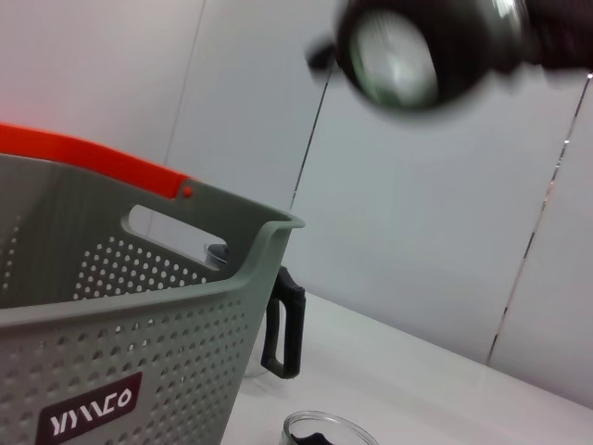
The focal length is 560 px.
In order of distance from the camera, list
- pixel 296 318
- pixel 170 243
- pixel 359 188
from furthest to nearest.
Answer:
pixel 359 188 → pixel 170 243 → pixel 296 318

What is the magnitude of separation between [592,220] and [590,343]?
0.601 ft

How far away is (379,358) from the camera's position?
762 mm

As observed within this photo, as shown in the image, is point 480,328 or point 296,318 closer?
point 296,318

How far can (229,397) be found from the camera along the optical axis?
0.386 metres

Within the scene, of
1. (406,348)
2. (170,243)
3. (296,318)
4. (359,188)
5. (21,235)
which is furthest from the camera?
(359,188)

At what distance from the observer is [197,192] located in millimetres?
458

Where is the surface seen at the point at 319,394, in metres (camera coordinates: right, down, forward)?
(0.030, 0.177, 0.595)

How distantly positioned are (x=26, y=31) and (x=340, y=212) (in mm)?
628

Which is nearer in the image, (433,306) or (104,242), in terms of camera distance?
(104,242)

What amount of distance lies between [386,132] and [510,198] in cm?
22.6

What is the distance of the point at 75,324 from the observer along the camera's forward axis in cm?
22.6

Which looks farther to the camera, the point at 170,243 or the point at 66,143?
the point at 170,243

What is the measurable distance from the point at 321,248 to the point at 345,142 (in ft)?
0.630

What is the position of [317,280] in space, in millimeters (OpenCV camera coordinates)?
(48, 97, 1010)

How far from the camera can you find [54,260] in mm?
494

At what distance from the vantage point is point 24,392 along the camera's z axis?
0.222 meters

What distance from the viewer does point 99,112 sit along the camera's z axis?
0.543 metres

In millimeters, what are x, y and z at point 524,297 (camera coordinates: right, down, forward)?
(361, 109, 878)

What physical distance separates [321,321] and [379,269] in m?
0.168

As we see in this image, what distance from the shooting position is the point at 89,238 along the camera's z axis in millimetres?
495

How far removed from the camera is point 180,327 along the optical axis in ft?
0.970
